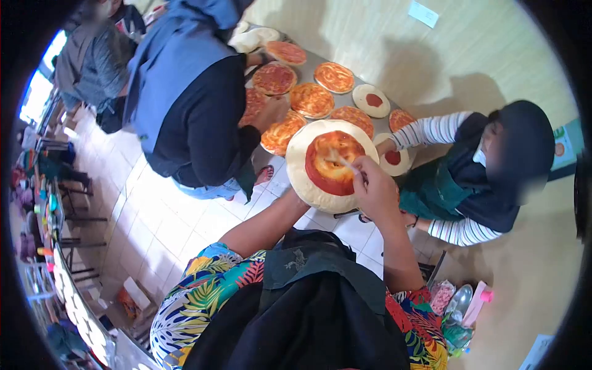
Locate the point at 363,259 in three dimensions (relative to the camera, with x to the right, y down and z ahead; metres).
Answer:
(0.501, 0.512, 1.380)

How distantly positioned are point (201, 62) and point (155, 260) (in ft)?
5.344

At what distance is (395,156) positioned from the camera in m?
0.754

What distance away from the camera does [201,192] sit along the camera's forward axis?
21.63 inches

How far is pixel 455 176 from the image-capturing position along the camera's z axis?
1.444 ft

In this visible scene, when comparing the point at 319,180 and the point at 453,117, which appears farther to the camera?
the point at 453,117

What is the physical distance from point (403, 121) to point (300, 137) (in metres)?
0.730

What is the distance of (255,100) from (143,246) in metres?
1.487

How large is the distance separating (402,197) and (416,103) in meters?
0.514

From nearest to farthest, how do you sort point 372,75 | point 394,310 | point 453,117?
point 394,310, point 453,117, point 372,75

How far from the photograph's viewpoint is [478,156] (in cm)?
29.0

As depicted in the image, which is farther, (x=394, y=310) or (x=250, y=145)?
(x=250, y=145)

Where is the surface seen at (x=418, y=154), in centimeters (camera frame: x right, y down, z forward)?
(63.1, -21.6, 85.1)

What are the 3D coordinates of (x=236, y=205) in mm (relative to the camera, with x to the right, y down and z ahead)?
(-476, 82, 1366)

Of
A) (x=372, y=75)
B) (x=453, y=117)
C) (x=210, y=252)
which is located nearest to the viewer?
(x=210, y=252)

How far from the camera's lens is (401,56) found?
53.5 centimetres

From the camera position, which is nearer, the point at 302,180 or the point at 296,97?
the point at 302,180

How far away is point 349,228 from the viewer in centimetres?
138.8

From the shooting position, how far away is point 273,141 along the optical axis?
701 mm

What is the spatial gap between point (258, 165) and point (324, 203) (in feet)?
3.744

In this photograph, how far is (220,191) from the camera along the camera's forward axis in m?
0.600

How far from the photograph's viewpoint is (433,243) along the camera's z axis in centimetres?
144.2

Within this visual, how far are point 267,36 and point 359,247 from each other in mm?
1548
